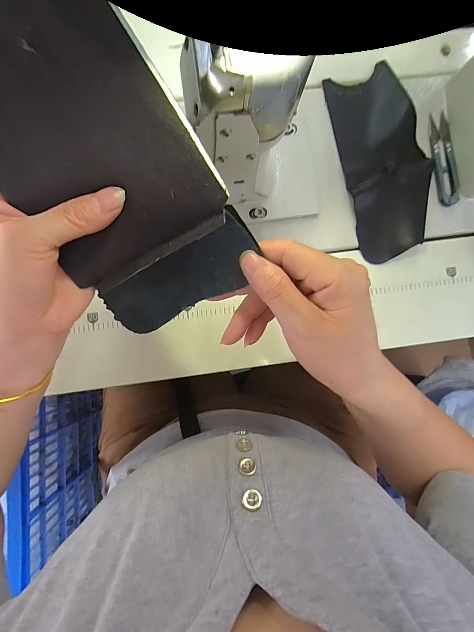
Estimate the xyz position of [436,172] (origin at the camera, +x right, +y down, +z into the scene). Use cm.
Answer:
(22.1, -15.9, 33.6)

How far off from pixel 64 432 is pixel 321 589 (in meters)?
0.597

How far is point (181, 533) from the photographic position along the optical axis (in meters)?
0.176

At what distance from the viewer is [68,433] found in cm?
63.6

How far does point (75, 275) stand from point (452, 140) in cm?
40.4

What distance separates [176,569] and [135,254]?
0.182 metres

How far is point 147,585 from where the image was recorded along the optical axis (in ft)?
0.506

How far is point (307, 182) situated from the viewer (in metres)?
0.326

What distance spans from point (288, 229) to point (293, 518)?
267mm

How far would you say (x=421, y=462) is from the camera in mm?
250

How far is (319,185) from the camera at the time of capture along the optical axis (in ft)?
1.076

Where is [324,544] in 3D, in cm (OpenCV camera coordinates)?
(4.9, 13.0, 17.2)

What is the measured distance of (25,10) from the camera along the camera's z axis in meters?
0.140

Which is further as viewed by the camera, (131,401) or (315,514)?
(131,401)

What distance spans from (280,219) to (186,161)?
0.186 m

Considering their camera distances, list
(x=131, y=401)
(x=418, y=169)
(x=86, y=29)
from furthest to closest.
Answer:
(x=131, y=401) → (x=418, y=169) → (x=86, y=29)

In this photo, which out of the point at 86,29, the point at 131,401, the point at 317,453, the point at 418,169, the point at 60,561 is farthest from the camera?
the point at 131,401

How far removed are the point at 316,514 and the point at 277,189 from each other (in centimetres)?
28.9

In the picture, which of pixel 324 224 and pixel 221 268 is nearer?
pixel 221 268

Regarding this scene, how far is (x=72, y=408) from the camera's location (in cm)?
65.6

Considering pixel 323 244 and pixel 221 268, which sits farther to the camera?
pixel 323 244

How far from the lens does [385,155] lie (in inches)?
12.84

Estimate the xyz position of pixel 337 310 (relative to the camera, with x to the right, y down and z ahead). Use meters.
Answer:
(0.058, -0.003, 0.176)
